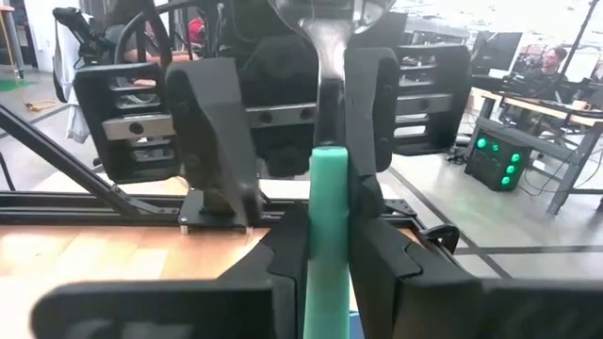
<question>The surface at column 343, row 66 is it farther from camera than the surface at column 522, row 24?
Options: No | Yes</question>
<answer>No</answer>
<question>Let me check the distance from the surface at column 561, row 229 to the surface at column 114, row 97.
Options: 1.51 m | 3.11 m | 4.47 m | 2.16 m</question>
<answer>3.11 m</answer>
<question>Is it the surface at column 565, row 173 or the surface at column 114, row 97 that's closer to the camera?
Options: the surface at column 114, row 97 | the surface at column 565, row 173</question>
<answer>the surface at column 114, row 97</answer>
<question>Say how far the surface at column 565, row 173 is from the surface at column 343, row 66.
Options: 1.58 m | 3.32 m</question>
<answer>3.32 m</answer>
